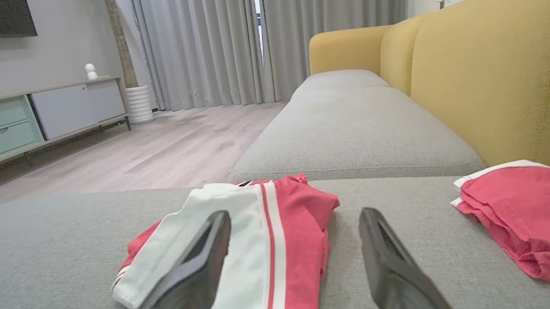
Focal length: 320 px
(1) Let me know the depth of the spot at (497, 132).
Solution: 634 mm
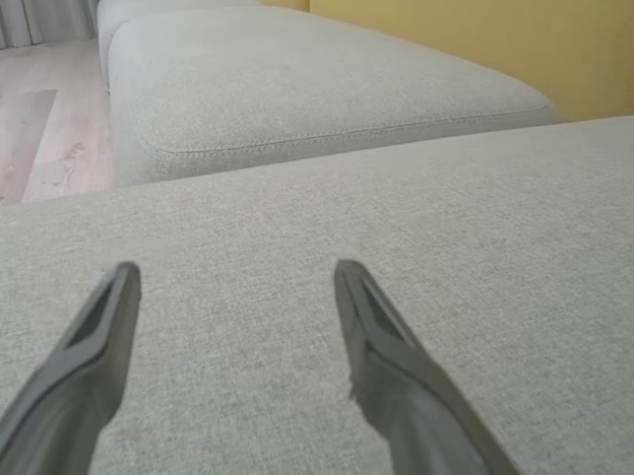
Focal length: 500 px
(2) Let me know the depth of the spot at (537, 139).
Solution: 424 mm
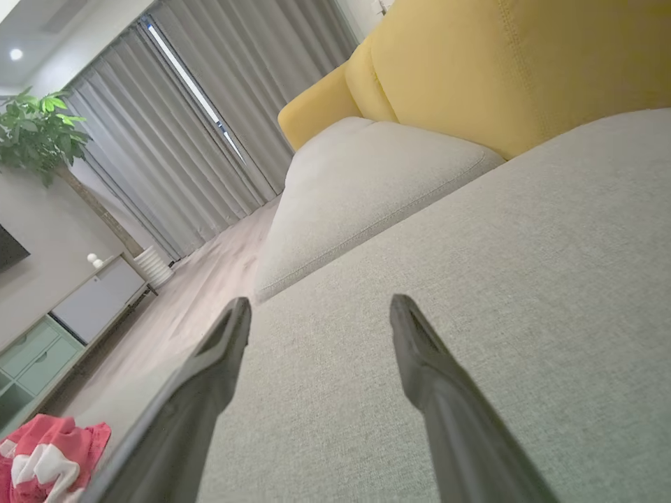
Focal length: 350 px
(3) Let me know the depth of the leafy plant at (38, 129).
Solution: 2625 mm
